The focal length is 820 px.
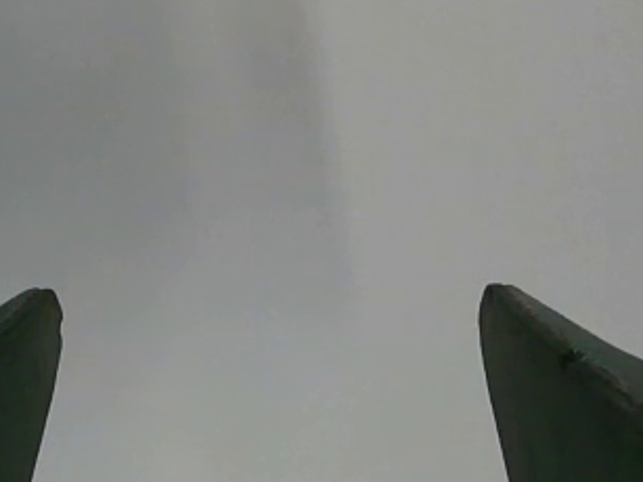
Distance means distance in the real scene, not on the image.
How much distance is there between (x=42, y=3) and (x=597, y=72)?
0.177 meters

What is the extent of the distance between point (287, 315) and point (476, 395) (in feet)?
0.241

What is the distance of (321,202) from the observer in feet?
0.844

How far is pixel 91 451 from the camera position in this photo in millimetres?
254

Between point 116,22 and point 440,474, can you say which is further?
point 440,474

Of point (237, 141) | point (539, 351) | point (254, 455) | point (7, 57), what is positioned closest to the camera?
point (539, 351)

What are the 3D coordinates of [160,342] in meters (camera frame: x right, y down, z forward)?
(-0.050, 0.031, 0.253)

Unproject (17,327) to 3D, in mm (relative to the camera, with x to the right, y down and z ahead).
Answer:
(-47, 13, 124)

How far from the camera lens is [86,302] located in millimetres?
244

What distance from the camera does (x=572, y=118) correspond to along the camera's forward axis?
274 mm

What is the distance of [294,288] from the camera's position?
0.854ft

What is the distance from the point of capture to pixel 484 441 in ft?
0.949

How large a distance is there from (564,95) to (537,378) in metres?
0.173

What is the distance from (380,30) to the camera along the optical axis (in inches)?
9.92

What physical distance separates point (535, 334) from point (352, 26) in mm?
152

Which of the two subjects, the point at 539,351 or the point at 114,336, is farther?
the point at 114,336

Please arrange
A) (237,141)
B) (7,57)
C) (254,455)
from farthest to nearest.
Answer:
(254,455) > (237,141) > (7,57)

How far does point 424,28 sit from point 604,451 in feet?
0.600

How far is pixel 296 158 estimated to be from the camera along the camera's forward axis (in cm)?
25.3

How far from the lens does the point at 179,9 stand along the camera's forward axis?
0.235 meters

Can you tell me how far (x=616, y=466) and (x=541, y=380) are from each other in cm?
2.5

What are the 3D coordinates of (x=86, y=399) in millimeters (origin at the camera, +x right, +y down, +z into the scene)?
(-72, 49, 250)

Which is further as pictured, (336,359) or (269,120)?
(336,359)
